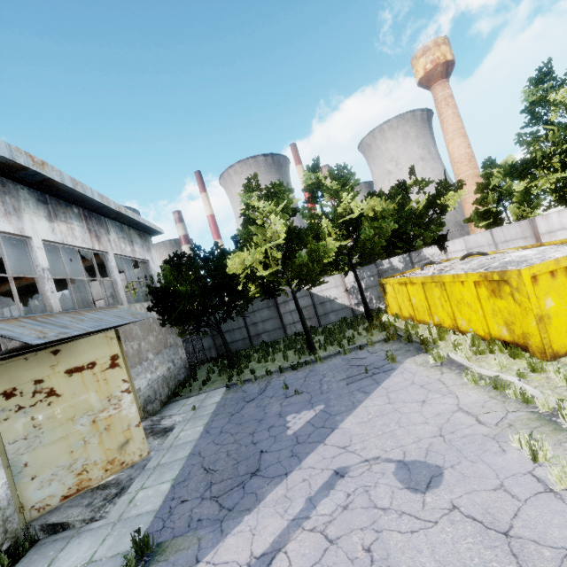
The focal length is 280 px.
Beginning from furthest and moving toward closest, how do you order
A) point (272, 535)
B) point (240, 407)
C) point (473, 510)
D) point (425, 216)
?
point (425, 216), point (240, 407), point (272, 535), point (473, 510)

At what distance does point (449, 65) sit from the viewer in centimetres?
5700

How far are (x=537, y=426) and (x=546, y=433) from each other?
0.80 ft

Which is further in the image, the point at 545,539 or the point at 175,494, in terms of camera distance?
the point at 175,494

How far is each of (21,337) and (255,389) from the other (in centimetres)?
851

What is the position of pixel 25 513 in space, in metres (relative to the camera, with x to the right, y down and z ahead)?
(-6.15, 5.48, 6.75)

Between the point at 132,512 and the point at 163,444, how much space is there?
10.8ft

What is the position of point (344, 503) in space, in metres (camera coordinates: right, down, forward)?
(1.09, 3.96, 5.10)

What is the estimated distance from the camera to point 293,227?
1627cm

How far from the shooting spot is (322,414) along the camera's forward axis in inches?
339

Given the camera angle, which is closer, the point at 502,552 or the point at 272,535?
the point at 502,552

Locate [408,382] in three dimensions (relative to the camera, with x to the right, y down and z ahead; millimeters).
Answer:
(3976, 3133, 8992)

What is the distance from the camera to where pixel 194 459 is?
27.0 feet

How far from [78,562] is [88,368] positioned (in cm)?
414

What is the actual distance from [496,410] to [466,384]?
1529mm

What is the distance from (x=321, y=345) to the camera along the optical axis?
633 inches

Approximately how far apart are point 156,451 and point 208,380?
281 inches

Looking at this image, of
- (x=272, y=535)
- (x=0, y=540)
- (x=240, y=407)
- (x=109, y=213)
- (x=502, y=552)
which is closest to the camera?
(x=502, y=552)

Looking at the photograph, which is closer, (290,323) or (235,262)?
(235,262)

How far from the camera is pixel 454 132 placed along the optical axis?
58281 mm

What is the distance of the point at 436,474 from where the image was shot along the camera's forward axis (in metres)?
5.13

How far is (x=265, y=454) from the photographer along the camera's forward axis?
24.3 feet

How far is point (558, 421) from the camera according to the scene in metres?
5.52
